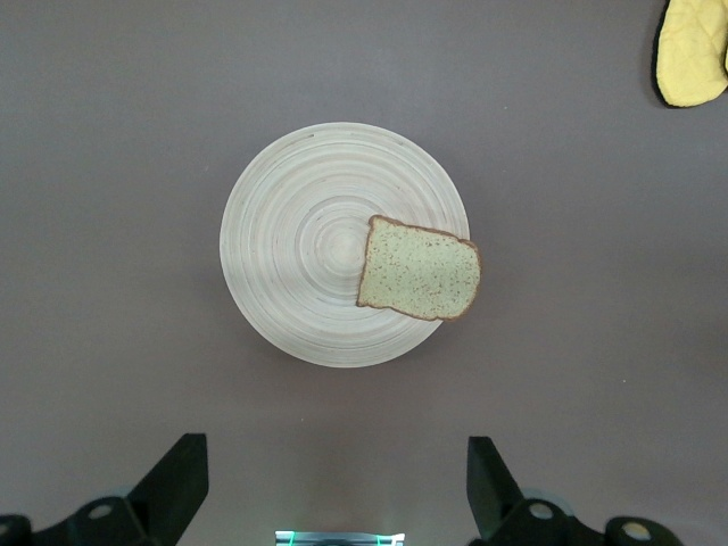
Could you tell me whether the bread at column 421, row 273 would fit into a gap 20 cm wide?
yep
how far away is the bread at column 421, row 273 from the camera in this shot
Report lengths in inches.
roughly 20.9 in
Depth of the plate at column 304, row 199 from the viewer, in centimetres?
roughly 53.9 cm
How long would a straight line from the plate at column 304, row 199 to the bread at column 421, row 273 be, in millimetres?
roughly 169 mm
